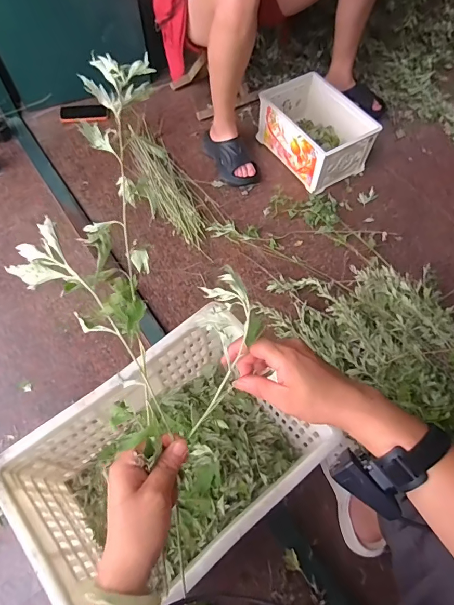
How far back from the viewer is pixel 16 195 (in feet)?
4.07

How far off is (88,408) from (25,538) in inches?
7.50

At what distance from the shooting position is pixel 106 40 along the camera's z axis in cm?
134.0

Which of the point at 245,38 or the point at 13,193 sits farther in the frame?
the point at 13,193

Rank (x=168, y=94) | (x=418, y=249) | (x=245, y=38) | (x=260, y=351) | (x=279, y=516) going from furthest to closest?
(x=168, y=94) > (x=418, y=249) > (x=245, y=38) > (x=279, y=516) > (x=260, y=351)

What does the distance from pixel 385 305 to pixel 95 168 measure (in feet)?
3.33

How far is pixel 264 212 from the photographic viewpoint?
1209 mm

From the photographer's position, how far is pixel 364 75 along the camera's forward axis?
1507 mm

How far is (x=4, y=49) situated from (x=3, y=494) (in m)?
1.38

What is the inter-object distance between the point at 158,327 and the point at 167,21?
87.0 cm

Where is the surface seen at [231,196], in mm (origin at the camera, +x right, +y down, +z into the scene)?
(16, -339, 1249)

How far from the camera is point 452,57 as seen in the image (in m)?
1.51

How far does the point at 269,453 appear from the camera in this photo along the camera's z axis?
752mm

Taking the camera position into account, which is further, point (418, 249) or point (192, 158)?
point (192, 158)

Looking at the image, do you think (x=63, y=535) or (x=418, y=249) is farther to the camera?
(x=418, y=249)

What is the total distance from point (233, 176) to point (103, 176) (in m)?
0.43

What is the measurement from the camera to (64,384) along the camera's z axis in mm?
919

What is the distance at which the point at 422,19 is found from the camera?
4.832 ft

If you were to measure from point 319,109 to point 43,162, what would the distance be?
3.096 feet

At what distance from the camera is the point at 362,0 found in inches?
46.09

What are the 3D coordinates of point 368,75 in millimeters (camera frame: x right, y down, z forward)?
(545, -868, 1505)

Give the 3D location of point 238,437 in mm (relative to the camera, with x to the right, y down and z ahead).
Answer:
(23, 271, 750)

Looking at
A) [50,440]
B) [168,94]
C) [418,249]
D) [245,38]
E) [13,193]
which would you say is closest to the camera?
[50,440]
